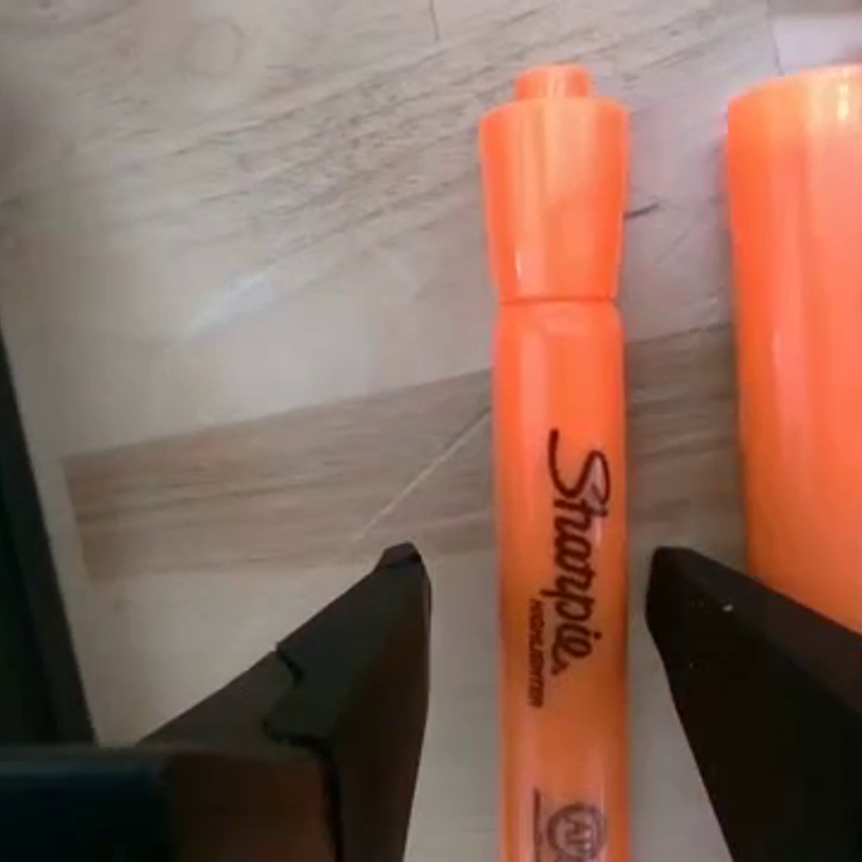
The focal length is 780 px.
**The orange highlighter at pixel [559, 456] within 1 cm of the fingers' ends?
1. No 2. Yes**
1. No

